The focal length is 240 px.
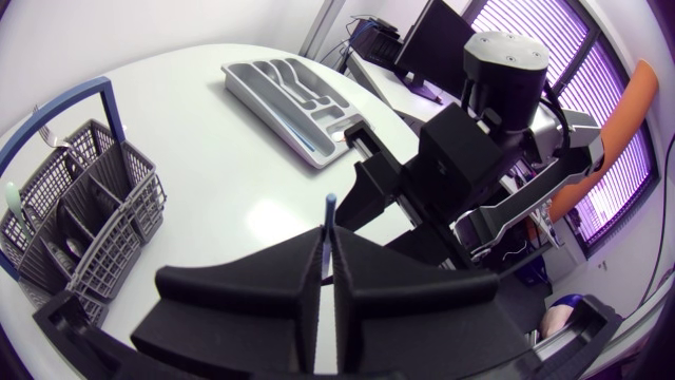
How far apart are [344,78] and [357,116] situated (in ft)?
1.086

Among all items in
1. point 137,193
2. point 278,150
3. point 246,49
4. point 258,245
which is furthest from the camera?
point 246,49

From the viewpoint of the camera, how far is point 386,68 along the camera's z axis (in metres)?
1.331

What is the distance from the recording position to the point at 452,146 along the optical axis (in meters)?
0.105

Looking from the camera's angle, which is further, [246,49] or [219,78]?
[246,49]

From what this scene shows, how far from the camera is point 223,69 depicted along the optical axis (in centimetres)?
50.5

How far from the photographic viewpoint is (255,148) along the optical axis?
464 mm

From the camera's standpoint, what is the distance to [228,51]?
27.11 inches

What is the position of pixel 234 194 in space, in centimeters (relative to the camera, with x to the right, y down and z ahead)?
(-15.4, 3.7, 37.4)

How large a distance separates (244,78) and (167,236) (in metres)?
0.466

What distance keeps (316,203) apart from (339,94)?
37.9cm

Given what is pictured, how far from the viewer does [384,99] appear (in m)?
0.998

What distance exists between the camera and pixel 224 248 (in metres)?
0.309

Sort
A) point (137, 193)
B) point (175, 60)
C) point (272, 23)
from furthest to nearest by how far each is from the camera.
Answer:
point (272, 23)
point (175, 60)
point (137, 193)

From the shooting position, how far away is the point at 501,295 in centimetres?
156.6

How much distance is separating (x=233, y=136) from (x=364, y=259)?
1.488 ft

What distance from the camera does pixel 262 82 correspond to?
56.6 centimetres

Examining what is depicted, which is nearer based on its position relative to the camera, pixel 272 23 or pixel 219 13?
pixel 219 13

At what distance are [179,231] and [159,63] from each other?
0.512 meters

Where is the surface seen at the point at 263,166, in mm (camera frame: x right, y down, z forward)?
(-122, -11, 443)

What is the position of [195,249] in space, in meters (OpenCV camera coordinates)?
(-0.185, 0.108, 0.287)

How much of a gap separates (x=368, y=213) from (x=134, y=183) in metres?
0.297
